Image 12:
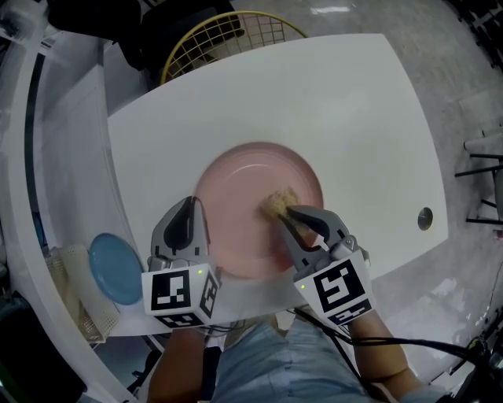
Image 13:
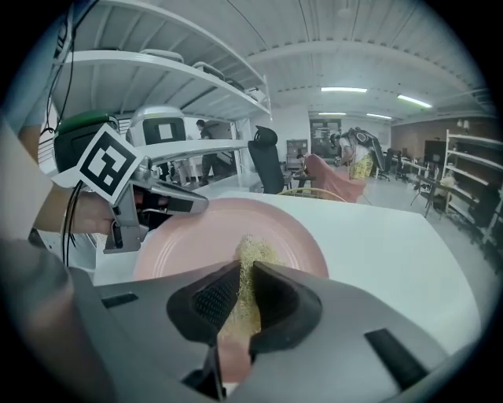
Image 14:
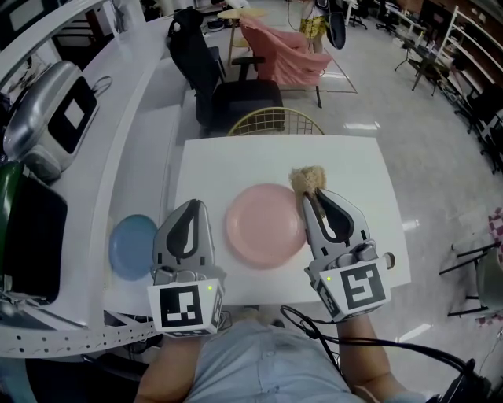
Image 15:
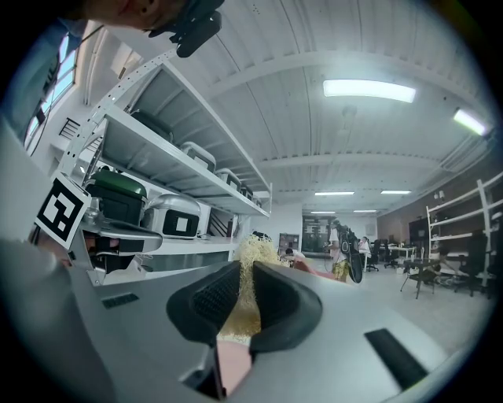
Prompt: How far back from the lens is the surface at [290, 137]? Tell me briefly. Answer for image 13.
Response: That's 4.25 metres.

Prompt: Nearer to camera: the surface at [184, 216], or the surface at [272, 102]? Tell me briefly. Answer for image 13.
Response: The surface at [184, 216].

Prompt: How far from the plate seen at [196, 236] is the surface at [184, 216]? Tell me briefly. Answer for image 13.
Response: Around 0.04 metres.

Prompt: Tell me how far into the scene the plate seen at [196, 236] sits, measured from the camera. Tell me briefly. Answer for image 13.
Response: It's about 0.20 metres away.

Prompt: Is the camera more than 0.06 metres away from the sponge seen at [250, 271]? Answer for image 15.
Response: Yes.

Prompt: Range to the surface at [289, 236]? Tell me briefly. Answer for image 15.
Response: Depth: 4.87 metres.

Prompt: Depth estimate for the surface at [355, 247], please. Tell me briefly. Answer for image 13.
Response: Roughly 0.18 metres from the viewpoint.

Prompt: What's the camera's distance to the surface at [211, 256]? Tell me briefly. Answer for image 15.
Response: I'd say 3.43 metres.

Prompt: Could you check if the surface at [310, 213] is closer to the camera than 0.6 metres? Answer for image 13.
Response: Yes.

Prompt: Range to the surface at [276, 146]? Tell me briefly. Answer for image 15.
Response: Somewhere near 2.29 metres.

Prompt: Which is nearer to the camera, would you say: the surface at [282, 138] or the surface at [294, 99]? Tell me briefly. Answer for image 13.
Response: The surface at [294, 99], it seems.

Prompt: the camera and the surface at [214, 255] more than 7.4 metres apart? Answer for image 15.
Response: No.

